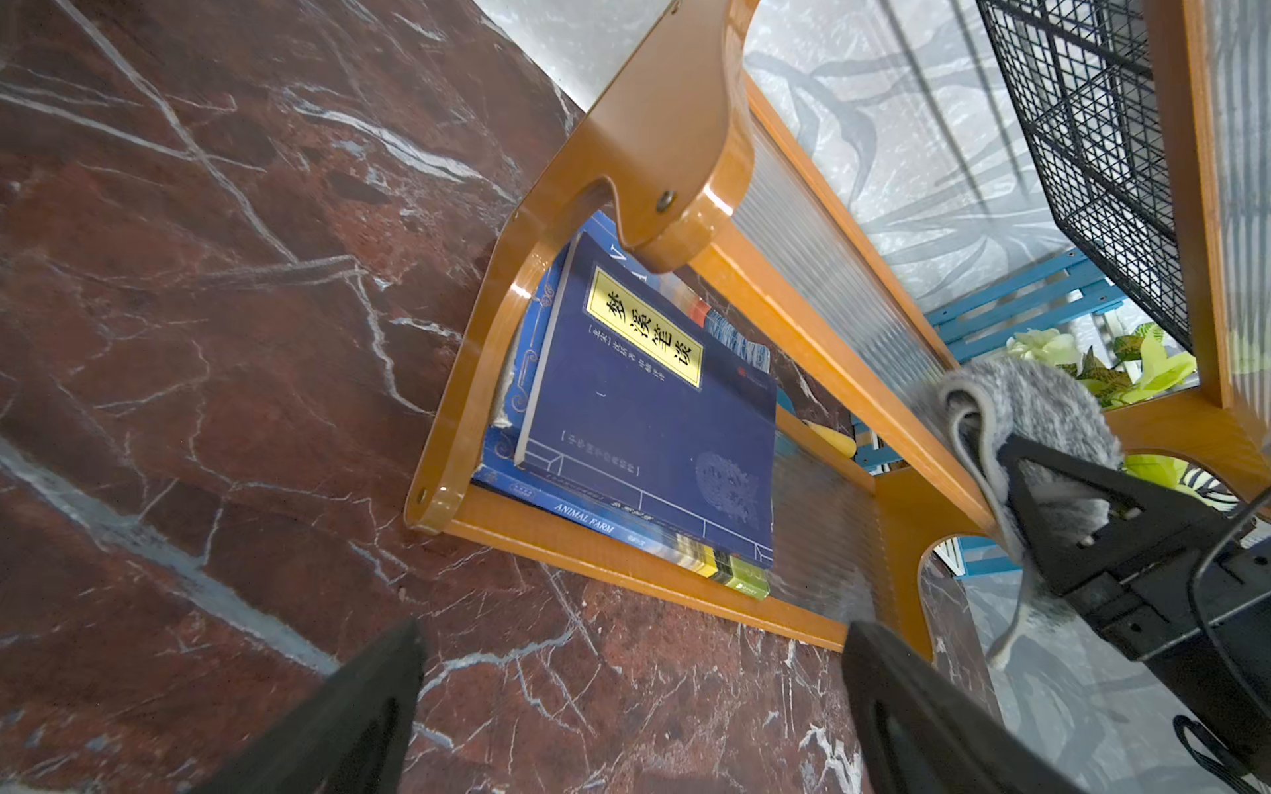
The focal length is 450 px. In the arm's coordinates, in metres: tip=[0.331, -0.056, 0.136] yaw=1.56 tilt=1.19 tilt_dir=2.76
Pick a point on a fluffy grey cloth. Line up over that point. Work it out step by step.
Fluffy grey cloth: pixel (1003, 395)
Going straight down, the gripper lands at: (417, 674)
Error right in the picture ≈ 0.233 m
Error up in the picture ≈ 0.132 m
Picture right, in the arm's axes = (cos(yaw), sin(yaw)) = (cos(1.56), sin(1.56)) = (0.011, 1.000)
Picture up, in the arm's axes = (-sin(yaw), cos(yaw)) = (-1.000, 0.011)
Move = error right * picture right + error up * picture up = 0.233 * (0.011, 1.000) + 0.132 * (-1.000, 0.011) = (-0.129, 0.234) m
New position = tip + move = (0.331, -0.056) + (-0.129, 0.234) = (0.202, 0.178) m
Distance to move = sqrt((-0.129)^2 + 0.234^2) = 0.267 m
Already lined up (within 0.02 m)? 0.267 >= 0.02, so no
